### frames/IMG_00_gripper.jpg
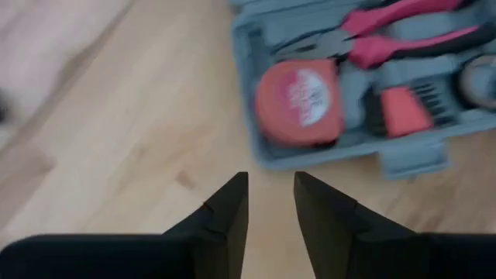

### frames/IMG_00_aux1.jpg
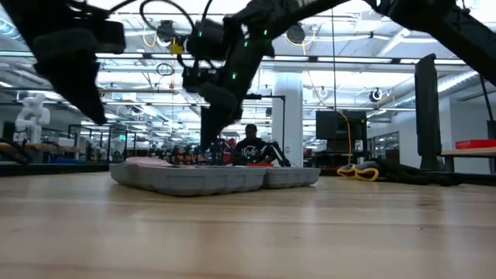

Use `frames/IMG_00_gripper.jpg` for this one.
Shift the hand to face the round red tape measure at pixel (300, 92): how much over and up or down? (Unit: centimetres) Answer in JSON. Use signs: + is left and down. {"left_cm": -2.5, "down_cm": -2.8}
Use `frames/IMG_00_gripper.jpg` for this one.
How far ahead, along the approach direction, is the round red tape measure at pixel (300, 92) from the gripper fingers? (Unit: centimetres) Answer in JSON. {"estimate_cm": 8.0}
